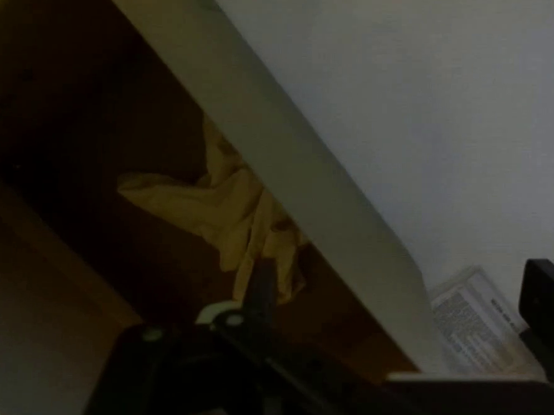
**Question:** What's the distance to the point at (531, 147) from the camera position?
**Answer:** 0.531 metres.

**Question:** Do you think the point at (351, 139) or the point at (253, 300) is closer to the camera?
**Answer:** The point at (253, 300).

**Question:** how much further back is the point at (518, 328) compared to the point at (80, 91)
**Answer:** 0.092 metres.

**Question:** I'd like the distance from the camera to the point at (134, 196).
**Answer:** 0.575 metres.

**Question:** is the point at (2, 247) closer than 0.36 metres to the camera
**Answer:** No.

